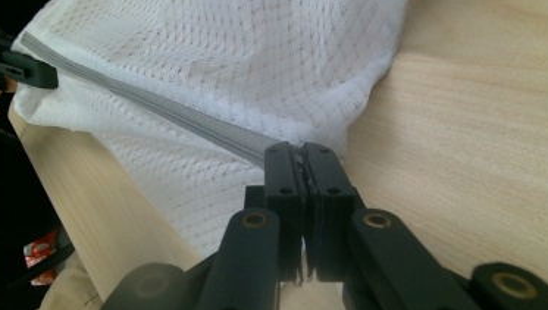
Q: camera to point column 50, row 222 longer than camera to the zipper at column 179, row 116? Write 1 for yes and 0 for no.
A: 1
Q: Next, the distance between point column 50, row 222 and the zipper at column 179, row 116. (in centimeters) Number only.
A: 162.0
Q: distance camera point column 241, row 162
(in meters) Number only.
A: 0.145
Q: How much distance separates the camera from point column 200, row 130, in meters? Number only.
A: 0.149
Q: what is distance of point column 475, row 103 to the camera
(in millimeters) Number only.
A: 119
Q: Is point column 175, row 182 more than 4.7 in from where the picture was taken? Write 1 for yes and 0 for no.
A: 1
